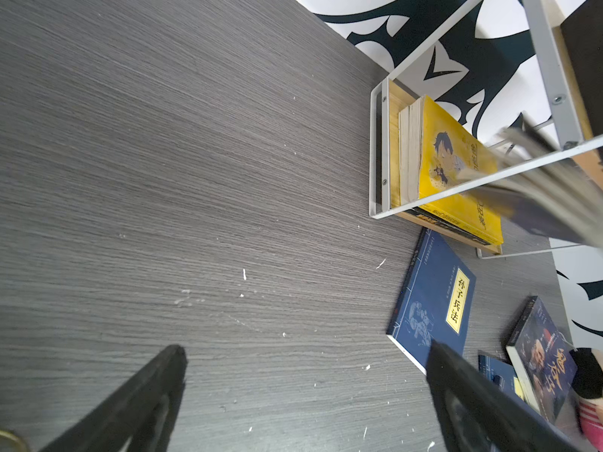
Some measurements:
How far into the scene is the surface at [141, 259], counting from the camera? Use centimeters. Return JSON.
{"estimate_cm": 20.1}
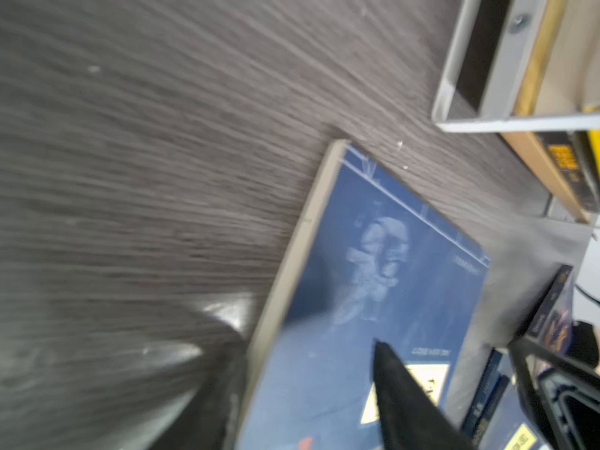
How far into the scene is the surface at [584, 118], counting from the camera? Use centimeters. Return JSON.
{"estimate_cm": 8.6}
